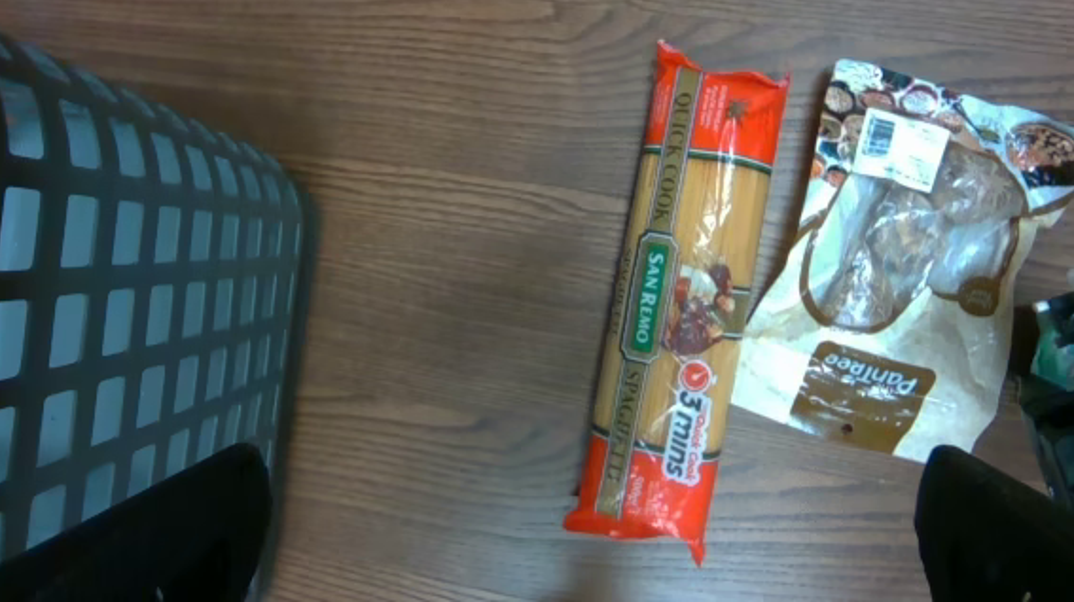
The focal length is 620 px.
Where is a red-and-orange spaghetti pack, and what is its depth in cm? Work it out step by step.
Location: (680, 305)
Opposite edges: (633, 539), (724, 74)
Apparent span = √((724 − 633)² + (539 − 74)²) = 474 px
Actual span ≈ 28.7 cm
Depth = focal length × actual span ÷ apparent span = 620 × 28.7 ÷ 474 = 37.5 cm
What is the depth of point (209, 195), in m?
0.287
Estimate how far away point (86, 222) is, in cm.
21.7
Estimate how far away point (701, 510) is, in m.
0.380
